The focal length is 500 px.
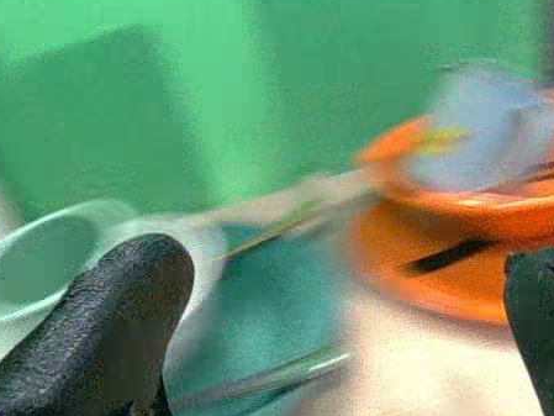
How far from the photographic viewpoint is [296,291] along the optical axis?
29.0cm

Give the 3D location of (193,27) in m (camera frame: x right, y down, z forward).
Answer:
(-0.068, -0.146, 0.417)

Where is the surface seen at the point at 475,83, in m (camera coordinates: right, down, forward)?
(0.114, -0.071, 0.282)

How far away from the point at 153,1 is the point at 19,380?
1.307 feet

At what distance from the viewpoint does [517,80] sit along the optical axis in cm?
27.3

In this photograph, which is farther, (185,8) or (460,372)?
(185,8)

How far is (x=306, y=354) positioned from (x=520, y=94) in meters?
0.182

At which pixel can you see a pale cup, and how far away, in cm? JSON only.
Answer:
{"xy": [486, 136], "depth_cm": 27.3}

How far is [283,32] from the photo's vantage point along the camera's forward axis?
420mm

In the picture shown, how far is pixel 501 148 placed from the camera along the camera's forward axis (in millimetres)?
268

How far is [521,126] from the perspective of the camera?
26.4 centimetres

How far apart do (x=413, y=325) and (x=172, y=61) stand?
0.961 feet

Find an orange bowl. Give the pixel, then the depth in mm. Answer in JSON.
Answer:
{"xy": [526, 193], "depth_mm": 272}

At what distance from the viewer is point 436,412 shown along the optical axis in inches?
8.51

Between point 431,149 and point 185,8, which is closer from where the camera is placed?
point 431,149

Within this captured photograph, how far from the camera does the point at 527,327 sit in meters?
0.089

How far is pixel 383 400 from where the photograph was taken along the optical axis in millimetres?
230

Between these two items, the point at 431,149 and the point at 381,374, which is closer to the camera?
the point at 381,374
